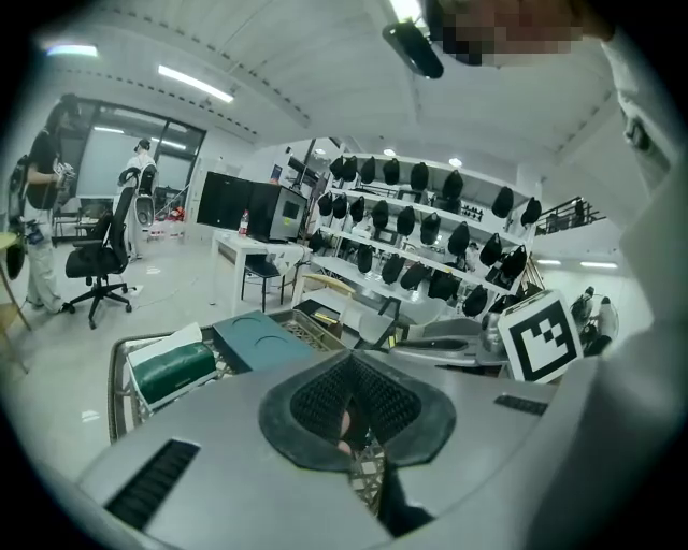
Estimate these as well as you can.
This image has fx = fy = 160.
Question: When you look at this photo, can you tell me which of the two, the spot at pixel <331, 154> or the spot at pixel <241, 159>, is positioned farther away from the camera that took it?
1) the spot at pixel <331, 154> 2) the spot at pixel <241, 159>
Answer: 1) the spot at pixel <331, 154>

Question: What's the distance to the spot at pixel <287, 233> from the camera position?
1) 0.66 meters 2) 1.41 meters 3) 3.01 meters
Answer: 2) 1.41 meters

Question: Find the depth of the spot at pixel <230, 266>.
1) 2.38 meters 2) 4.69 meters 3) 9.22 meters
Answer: 1) 2.38 meters

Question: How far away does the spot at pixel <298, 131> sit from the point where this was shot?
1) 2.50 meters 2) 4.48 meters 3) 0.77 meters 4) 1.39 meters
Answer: 1) 2.50 meters

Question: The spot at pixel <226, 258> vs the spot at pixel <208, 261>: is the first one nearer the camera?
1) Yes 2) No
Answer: 2) No

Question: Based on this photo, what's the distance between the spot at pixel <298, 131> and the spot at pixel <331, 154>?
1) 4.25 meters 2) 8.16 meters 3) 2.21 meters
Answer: 1) 4.25 meters

